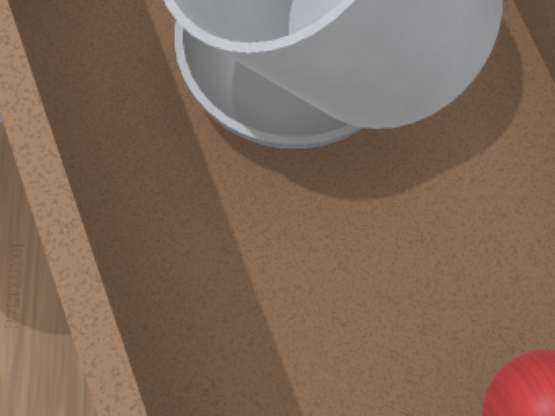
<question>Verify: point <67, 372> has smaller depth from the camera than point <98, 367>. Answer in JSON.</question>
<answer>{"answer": false}</answer>
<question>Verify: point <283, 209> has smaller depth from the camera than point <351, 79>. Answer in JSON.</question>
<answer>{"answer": false}</answer>
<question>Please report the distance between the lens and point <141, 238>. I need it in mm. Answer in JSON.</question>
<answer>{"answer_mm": 478}</answer>
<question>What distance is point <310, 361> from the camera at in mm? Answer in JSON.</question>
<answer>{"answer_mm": 464}</answer>
